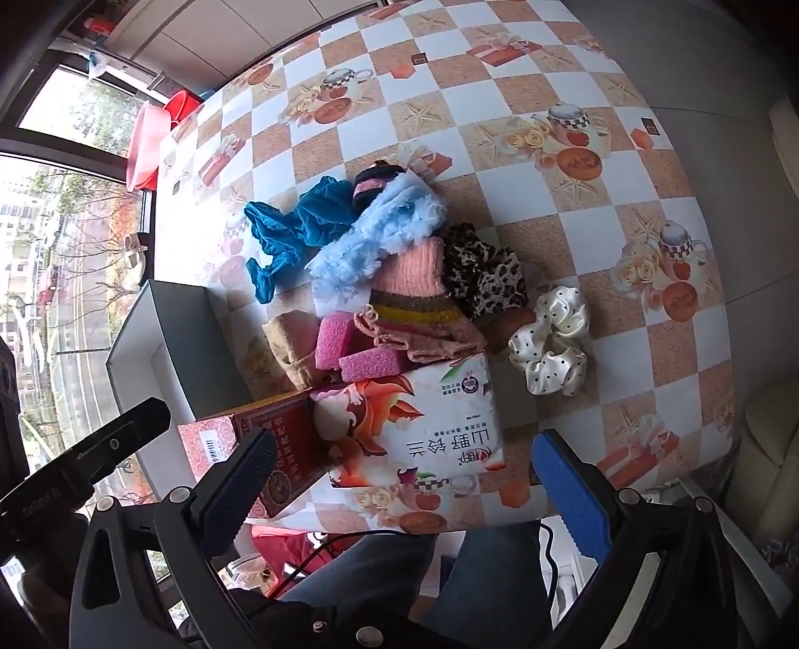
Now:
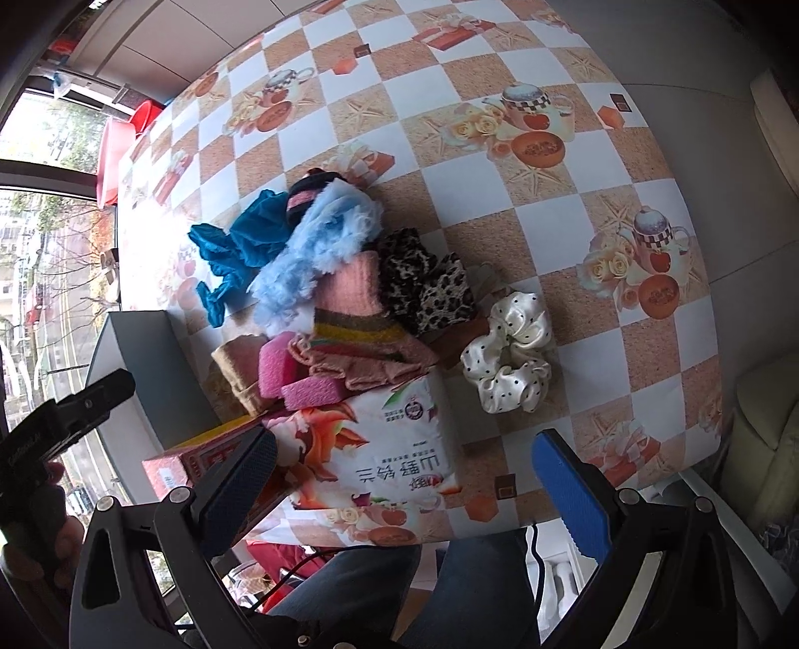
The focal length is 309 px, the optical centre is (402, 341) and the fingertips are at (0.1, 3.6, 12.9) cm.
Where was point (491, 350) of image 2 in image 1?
[538, 335]
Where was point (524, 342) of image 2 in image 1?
[566, 331]
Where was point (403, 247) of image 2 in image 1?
[463, 239]
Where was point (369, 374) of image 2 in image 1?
[431, 349]
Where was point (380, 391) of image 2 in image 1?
[439, 365]
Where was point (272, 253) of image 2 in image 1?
[334, 234]
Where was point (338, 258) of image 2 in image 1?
[406, 241]
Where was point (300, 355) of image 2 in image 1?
[365, 326]
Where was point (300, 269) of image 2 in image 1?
[367, 249]
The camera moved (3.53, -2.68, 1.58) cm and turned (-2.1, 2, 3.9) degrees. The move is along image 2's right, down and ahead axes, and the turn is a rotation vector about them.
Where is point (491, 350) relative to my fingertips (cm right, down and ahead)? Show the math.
In image 1: (538, 335)
Lens distortion: small
Corrected for the turn = (538, 335) rotated by (2.1, -2, -3.9) degrees = (524, 315)
Disparity in y = 315 − 350 = -35 px
Pixels from centre = 315 − 341 = -26 px
Depth = (focal length × move down − pixels from centre × move ahead) / disparity = (309 × (-2.68) − (-26) × 1.58) / (-35) = (-828.12 − (-41.08)) / (-35) = -787.04 / (-35) = 22.5 cm
Right of the camera = (x − centre x) × depth / focal length = (491 − 402) × 22.5 / 309 = 6.5 cm
Down from the camera = (y − centre y) × depth / focal length = (350 − 341) × 22.5 / 309 = 0.7 cm
Offset = (right, down, depth) − fingertips = (6.5, 0.7, 22.5) − (0.1, 3.6, 12.9) = (6.4, -2.9, 9.6) cm
Would the fingertips close on that exact spot? no
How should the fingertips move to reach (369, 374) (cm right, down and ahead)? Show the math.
In image 1: (431, 349)
Lens distortion: small
Corrected for the turn = (431, 349) rotated by (2.1, -2, -3.9) degrees = (420, 336)
Disparity in x = 420 − 369 = 51 px
Pixels from centre = 420 − 402 = 18 px
Depth = (focal length × move right − pixels from centre × move ahead) / disparity = (309 × 3.53 − 18 × 1.58) / 51 = (1090.77 − 28.44) / 51 = 1062.33 / 51 = 20.8 cm
Right of the camera = (x − centre x) × depth / focal length = (369 − 402) × 20.8 / 309 = -2.2 cm
Down from the camera = (y − centre y) × depth / focal length = (374 − 341) × 20.8 / 309 = 2.2 cm
Offset = (right, down, depth) − fingertips = (-2.2, 2.2, 20.8) − (0.1, 3.6, 12.9) = (-2.3, -1.4, 7.9) cm
Would the fingertips close on that exact spot? no
